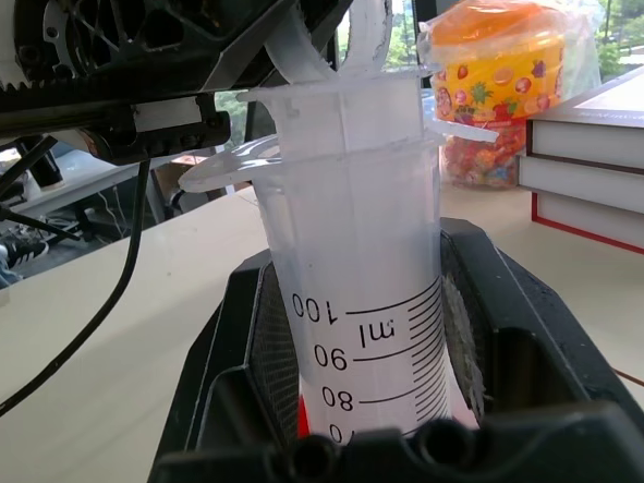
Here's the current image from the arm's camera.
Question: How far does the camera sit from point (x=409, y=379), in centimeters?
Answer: about 8.6 centimeters

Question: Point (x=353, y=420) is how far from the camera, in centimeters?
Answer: about 8.7 centimeters

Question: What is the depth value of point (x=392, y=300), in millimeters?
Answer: about 79 millimeters

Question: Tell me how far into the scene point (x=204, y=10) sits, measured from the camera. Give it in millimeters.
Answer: about 72 millimeters

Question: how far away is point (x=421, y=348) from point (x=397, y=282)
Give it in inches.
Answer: about 0.7 inches

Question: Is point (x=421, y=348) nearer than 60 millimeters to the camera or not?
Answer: no

